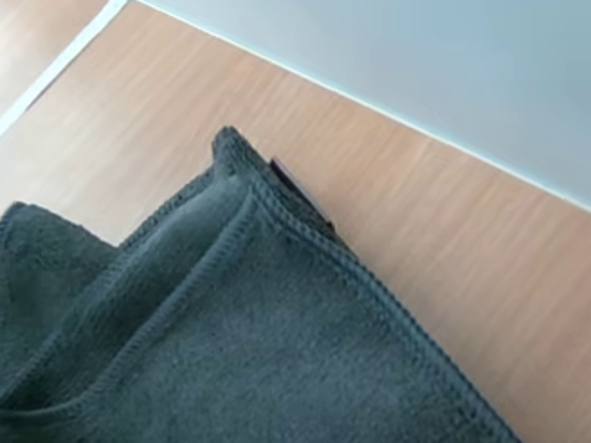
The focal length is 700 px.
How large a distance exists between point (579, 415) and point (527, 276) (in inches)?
1.88

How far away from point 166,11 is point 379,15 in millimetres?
176

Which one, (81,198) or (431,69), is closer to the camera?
(431,69)

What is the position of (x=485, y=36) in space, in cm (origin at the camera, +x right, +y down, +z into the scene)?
(4.9, -4.7, 18.4)

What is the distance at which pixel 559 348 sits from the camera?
20.3 centimetres

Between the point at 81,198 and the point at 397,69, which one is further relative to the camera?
the point at 81,198

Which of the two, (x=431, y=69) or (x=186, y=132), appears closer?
(x=431, y=69)

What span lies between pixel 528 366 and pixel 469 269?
39 millimetres

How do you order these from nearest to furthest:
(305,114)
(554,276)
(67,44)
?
(554,276) < (305,114) < (67,44)

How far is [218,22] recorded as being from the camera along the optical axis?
32.2 centimetres

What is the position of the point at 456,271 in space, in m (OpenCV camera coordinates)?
(0.054, 0.017, 0.230)

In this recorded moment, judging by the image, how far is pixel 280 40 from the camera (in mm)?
288

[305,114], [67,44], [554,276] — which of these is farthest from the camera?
[67,44]

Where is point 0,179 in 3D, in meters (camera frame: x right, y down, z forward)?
(-0.140, -0.019, 0.346)

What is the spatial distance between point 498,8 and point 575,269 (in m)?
0.088

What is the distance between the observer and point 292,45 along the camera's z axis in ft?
0.933

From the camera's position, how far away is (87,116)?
0.345m

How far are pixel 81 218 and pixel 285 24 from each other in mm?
121

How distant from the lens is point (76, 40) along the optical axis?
0.381 meters

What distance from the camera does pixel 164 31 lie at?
14.04 inches

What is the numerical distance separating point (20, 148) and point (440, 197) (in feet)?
0.702

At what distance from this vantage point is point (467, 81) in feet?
0.687

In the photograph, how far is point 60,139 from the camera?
1.129 ft
